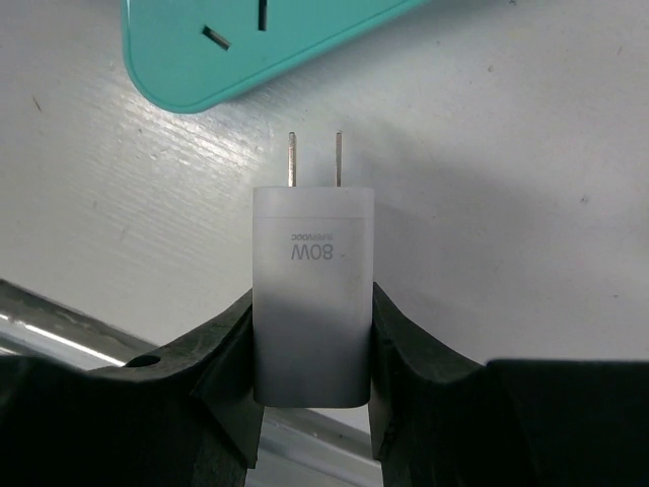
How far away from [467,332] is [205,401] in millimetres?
127

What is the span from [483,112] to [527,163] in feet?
0.084

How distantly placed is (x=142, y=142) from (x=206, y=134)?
24mm

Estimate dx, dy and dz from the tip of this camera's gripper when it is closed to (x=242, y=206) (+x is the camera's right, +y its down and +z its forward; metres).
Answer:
(-0.029, -0.032, 0.003)

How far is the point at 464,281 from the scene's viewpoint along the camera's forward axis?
0.160 metres

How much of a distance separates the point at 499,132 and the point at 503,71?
0.020 m

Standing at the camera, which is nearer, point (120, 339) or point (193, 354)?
point (193, 354)

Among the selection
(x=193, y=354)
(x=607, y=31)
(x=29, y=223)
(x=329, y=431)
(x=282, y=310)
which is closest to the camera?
(x=193, y=354)

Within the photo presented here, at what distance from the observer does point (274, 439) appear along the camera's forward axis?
187mm

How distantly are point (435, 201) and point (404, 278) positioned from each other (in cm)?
3.3

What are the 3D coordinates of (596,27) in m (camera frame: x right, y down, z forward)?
(0.086, -0.069, 0.128)

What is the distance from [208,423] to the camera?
0.238ft

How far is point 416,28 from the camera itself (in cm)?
13.0

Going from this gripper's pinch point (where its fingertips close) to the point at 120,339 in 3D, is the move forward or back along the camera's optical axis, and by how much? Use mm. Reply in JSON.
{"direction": "forward", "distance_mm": 25}

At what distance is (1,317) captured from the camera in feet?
0.557

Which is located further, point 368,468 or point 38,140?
point 368,468

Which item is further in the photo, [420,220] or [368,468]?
[368,468]

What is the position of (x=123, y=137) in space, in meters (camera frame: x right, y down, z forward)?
(-0.076, -0.038, 0.144)

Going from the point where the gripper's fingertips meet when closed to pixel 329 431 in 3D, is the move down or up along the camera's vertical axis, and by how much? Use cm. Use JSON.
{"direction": "down", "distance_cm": 7.1}

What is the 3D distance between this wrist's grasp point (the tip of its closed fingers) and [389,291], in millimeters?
32

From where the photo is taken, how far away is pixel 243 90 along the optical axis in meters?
0.111

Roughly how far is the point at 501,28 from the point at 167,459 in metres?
0.148

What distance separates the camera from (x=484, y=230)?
6.01 inches

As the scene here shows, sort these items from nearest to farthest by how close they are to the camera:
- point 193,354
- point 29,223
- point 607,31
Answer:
point 193,354, point 607,31, point 29,223

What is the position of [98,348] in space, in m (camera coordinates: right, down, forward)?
(-0.103, 0.047, 0.174)

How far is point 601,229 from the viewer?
0.151m

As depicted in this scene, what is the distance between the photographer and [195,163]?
0.147 meters
